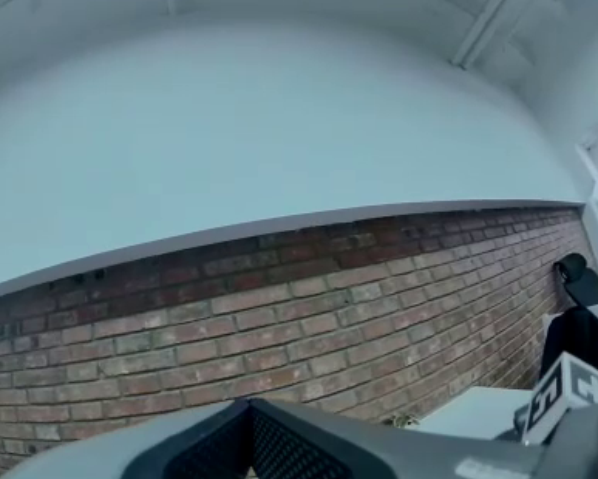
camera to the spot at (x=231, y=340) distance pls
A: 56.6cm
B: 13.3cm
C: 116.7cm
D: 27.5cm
A

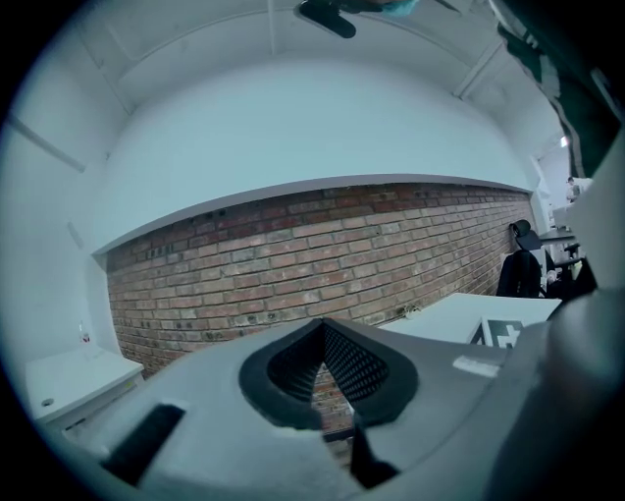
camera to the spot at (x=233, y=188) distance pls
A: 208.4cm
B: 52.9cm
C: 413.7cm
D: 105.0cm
B

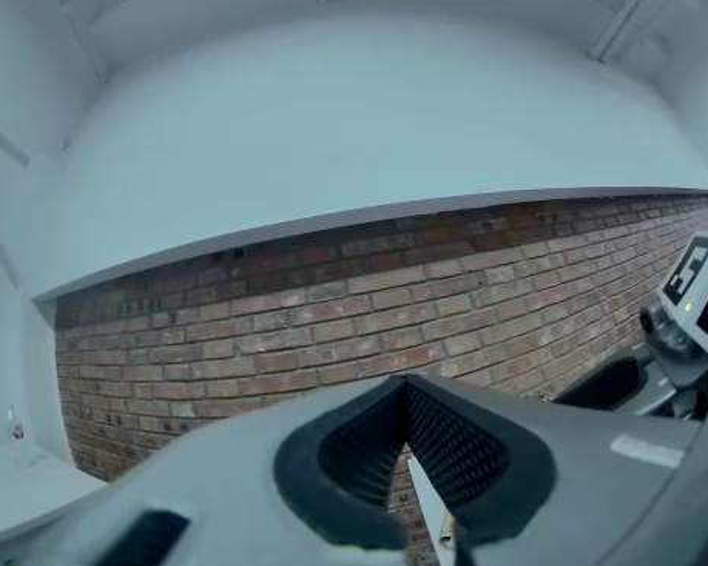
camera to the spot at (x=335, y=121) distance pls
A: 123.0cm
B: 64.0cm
B

